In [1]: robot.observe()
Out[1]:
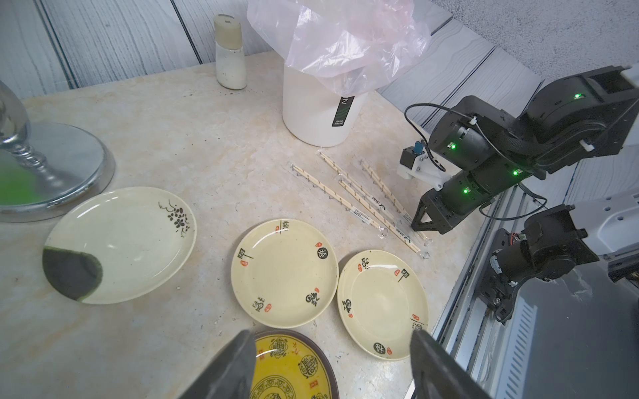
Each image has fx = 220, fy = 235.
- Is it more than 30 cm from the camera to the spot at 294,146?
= Yep.
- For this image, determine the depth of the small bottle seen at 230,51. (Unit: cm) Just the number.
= 43.9
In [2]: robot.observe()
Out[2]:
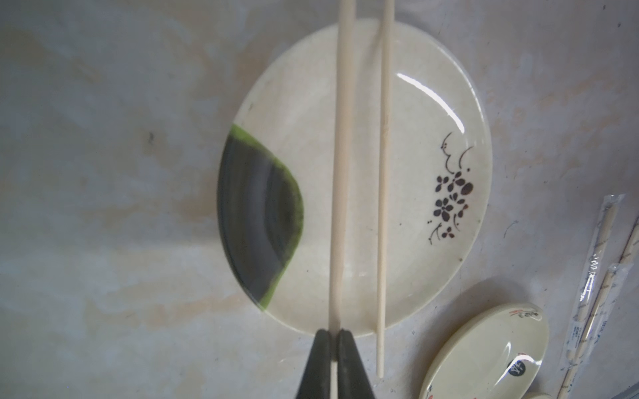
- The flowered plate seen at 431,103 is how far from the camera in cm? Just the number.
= 12.1
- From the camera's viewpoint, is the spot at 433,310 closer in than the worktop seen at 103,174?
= Nope.
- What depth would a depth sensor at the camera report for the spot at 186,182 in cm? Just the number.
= 10.0
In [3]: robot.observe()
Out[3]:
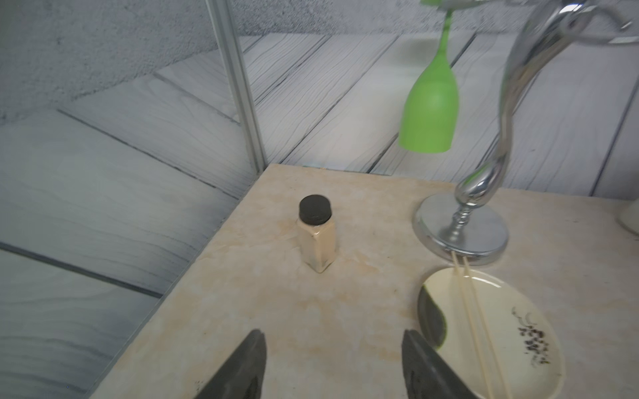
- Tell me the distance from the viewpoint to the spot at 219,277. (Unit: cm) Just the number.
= 33.0
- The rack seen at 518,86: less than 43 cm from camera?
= Yep.
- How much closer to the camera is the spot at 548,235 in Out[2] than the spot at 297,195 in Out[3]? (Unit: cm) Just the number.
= 26.6
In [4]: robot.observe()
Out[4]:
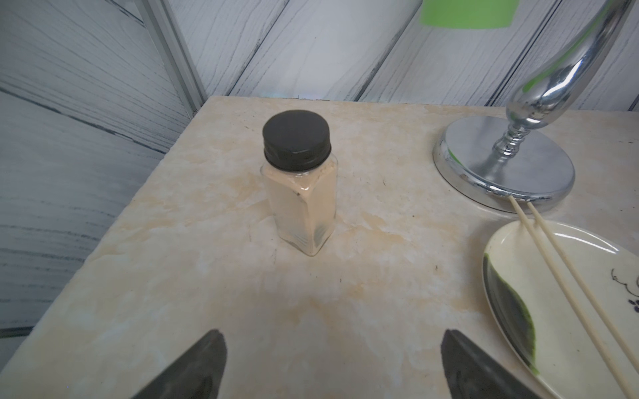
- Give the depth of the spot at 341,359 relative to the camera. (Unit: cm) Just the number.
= 15.8
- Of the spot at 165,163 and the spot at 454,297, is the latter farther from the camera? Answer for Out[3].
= Nope.
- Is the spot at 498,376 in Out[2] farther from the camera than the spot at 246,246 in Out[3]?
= Nope.
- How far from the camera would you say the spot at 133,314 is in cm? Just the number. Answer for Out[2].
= 10.8
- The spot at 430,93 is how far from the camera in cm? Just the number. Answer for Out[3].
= 29.8
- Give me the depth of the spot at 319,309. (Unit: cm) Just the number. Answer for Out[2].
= 13.4
